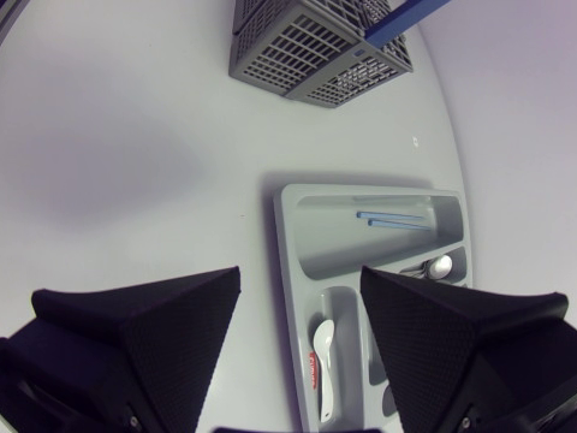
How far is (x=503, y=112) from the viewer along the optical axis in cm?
50.0

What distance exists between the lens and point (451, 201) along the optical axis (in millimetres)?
405

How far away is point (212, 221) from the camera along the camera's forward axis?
215 millimetres

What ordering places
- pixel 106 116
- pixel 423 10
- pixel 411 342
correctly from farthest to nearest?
pixel 106 116, pixel 423 10, pixel 411 342

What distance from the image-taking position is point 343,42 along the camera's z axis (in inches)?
7.55

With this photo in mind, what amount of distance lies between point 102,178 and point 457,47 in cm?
89.4

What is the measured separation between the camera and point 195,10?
221 mm

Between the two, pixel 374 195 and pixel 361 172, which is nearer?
pixel 374 195

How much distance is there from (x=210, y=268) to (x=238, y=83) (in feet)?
0.578

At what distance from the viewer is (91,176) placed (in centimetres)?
16.1

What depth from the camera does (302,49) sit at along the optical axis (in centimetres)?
20.3

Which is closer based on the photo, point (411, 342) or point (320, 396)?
point (411, 342)

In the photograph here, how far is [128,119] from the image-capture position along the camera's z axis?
0.180 m

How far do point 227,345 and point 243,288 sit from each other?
5.2cm

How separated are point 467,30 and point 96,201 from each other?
37.04 inches

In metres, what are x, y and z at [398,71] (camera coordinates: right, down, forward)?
(0.106, -0.141, 0.224)

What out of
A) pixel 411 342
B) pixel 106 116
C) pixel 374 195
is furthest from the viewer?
pixel 374 195

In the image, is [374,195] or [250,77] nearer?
[250,77]

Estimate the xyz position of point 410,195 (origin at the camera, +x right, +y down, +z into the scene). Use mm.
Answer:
(150, -25, 313)

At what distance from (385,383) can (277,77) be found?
1.117 feet

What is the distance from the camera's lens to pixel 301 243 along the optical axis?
0.857 ft

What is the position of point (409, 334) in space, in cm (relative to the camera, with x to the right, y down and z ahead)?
(3.7, 3.7, 7.3)

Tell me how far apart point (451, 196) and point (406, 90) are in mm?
238
